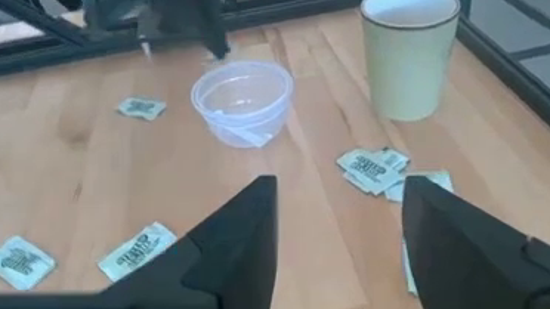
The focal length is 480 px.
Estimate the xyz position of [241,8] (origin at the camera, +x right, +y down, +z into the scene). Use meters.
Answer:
(-0.051, -0.226, 0.735)

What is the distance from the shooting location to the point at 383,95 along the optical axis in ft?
1.64

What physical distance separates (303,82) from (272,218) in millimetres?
510

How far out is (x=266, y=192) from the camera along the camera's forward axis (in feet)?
0.31

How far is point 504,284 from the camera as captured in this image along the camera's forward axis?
6.4 centimetres

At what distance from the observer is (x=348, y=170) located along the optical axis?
463mm

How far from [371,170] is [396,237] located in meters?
0.08

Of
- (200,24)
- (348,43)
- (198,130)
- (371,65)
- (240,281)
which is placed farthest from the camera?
(348,43)

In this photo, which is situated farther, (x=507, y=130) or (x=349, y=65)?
(x=349, y=65)

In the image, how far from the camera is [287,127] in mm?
527

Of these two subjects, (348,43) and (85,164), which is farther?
(348,43)

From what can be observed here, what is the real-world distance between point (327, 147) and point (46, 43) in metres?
0.48

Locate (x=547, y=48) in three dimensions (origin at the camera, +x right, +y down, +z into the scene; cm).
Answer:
(125.5, -48.9, 213.4)

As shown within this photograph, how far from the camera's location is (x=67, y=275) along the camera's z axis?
0.41 meters

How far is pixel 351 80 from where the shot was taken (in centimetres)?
57.9

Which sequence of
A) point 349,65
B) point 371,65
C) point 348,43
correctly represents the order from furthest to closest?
point 348,43
point 349,65
point 371,65

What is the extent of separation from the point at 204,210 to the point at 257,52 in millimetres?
291

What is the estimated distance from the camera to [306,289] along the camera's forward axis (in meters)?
0.37

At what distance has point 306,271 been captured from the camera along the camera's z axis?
38.5 centimetres

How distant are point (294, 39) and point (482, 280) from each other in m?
0.63

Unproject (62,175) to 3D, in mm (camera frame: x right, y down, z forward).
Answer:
(-221, 21, 513)

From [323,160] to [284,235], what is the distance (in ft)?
0.32
